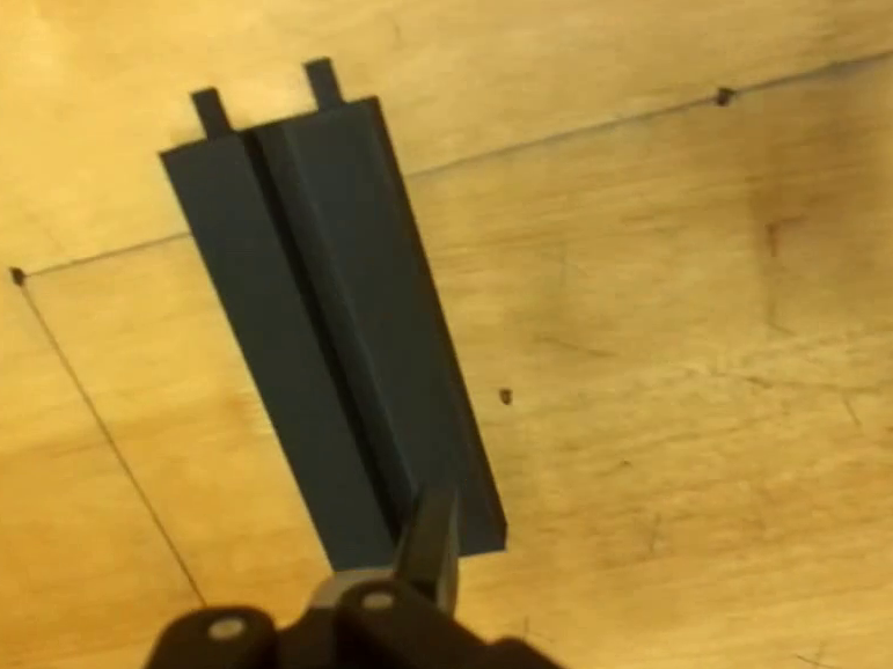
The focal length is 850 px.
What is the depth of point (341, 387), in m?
0.274
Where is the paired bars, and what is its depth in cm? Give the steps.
Position in the image: (382, 325)
Endpoints: (242, 354), (437, 294)
Apparent size = √((437 - 242)² + (354 - 294)²) = 204 px
Actual size ≈ 6.5 cm
Distance from the camera = focal length × actual size / apparent size = 850 × 6.5 / 204 = 27.1 cm
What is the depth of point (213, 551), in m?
0.323
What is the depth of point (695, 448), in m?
0.289
